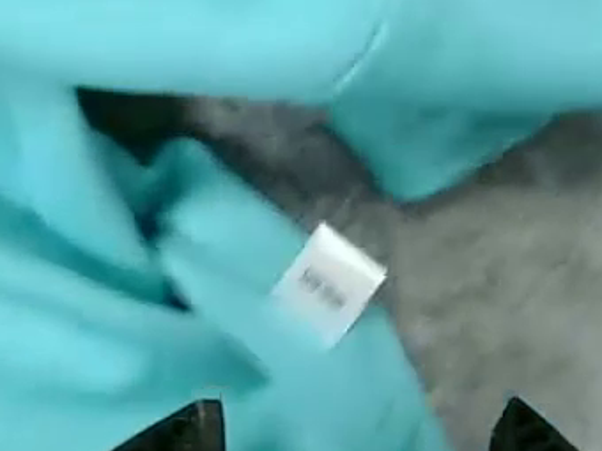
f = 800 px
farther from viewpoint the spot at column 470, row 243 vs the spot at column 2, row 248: the spot at column 470, row 243
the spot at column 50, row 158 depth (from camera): 13.9 cm
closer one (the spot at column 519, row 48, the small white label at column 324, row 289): the spot at column 519, row 48
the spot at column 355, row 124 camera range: 15.0 cm
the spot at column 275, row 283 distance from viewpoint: 15.3 cm
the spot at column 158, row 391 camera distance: 15.8 cm
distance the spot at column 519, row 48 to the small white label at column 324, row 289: 5.6 cm
